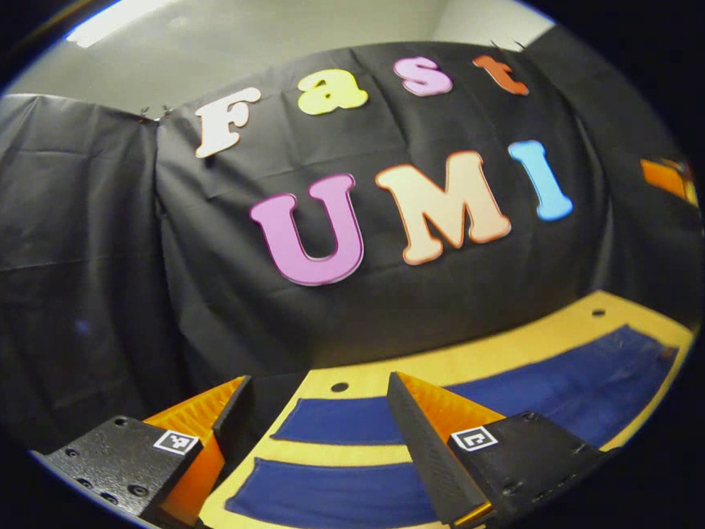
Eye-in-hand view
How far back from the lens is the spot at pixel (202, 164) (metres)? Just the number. 0.695
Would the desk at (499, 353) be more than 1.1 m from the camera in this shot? no
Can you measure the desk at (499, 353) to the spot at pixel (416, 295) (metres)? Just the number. 0.313
